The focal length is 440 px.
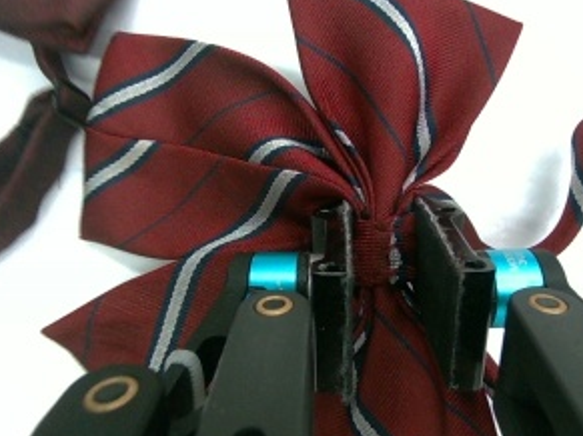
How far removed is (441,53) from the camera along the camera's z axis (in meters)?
0.09

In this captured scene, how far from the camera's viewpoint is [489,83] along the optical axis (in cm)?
8.8

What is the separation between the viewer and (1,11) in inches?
4.87

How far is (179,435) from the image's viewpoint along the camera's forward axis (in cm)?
5.6

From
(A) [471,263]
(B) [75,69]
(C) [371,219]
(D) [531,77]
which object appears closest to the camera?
(A) [471,263]

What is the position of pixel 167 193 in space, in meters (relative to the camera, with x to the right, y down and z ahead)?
(-0.027, -0.006, 0.100)

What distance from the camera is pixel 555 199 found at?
113 mm

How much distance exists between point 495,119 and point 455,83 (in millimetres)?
36

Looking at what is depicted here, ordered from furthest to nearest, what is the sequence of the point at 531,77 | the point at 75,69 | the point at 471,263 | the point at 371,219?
the point at 75,69 → the point at 531,77 → the point at 371,219 → the point at 471,263

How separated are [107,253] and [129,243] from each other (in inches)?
1.31

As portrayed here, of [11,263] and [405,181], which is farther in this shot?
[11,263]

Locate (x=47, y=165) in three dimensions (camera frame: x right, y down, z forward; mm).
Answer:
(-68, -15, 130)

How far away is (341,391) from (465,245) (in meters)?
0.04

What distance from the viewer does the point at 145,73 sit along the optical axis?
0.10 meters

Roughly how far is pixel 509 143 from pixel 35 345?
146 millimetres

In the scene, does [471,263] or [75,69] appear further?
[75,69]

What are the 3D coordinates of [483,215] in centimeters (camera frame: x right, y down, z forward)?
(5.2, -0.1, 11.4)

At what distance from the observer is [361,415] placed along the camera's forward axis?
90 millimetres

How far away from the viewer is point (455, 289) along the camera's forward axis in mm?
73

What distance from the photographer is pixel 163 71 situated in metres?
0.10

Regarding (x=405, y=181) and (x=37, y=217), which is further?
(x=37, y=217)

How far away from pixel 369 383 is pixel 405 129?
5.4cm

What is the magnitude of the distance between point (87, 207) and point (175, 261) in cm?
2.3
